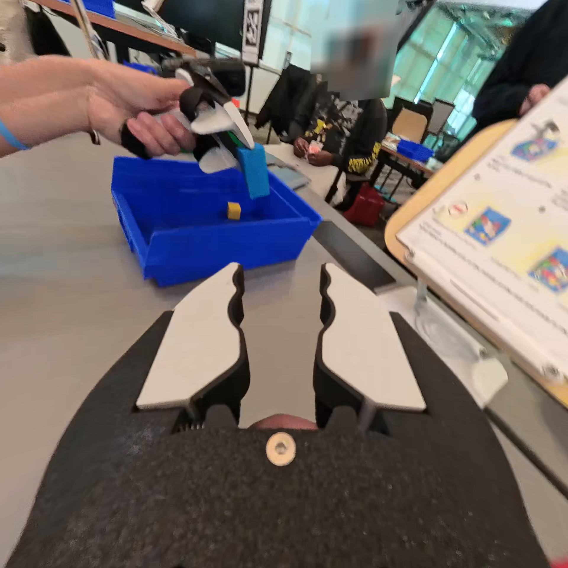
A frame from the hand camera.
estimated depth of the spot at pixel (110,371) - 6.8 cm
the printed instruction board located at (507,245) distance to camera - 30.3 cm
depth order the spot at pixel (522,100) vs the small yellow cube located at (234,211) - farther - The spot at pixel (522,100)
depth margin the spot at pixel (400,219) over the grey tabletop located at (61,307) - 10.3 cm
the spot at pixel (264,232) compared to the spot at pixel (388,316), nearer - The spot at pixel (388,316)
